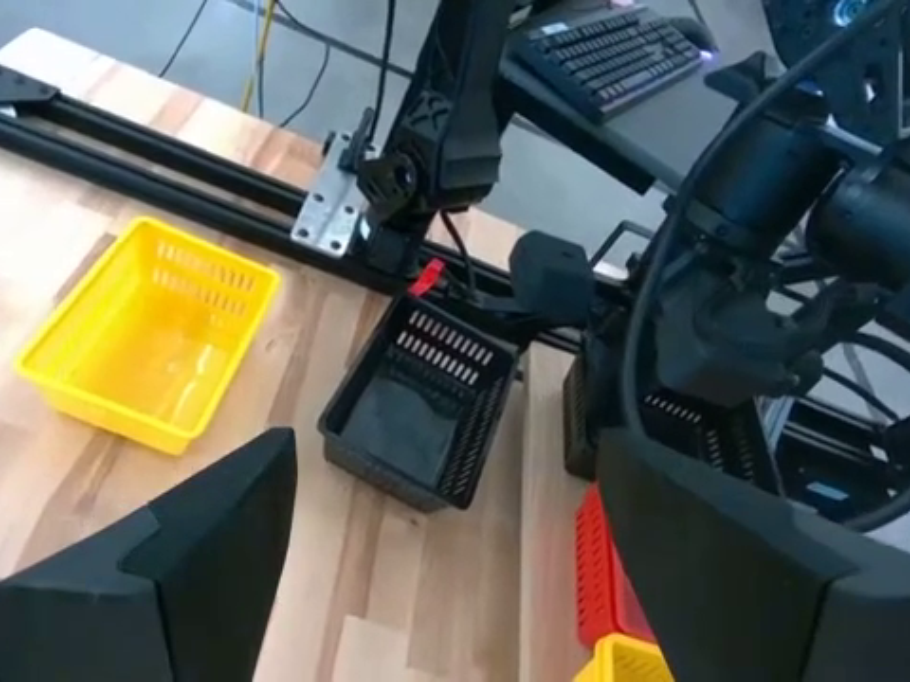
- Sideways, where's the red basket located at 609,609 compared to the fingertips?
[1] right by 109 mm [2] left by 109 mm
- 1
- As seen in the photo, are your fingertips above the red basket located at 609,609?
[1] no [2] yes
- 2
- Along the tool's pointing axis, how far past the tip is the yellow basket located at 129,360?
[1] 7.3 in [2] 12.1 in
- 2
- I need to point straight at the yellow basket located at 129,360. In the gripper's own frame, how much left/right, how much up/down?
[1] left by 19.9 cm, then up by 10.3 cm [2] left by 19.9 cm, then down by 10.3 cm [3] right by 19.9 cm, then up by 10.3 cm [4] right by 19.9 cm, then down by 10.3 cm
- 2
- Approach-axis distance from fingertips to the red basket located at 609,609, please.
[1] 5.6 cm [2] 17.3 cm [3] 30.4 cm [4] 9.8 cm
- 2
